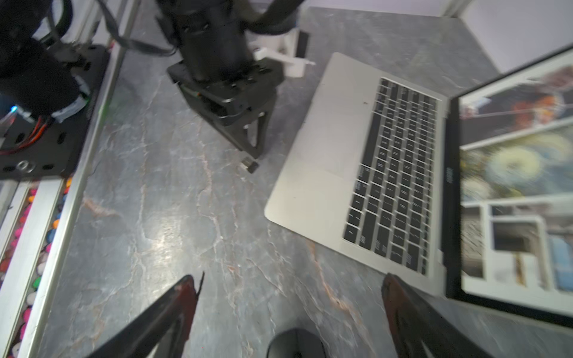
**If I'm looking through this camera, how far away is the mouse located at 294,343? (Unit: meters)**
roughly 0.177 m

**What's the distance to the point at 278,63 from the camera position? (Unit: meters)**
roughly 0.181 m

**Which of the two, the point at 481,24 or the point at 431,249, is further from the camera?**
the point at 481,24

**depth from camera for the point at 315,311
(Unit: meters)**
roughly 0.204 m

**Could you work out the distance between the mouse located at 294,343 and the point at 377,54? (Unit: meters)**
roughly 0.442 m

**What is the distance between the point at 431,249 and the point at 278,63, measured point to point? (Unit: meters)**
roughly 0.257 m

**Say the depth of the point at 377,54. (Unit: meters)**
roughly 0.385 m

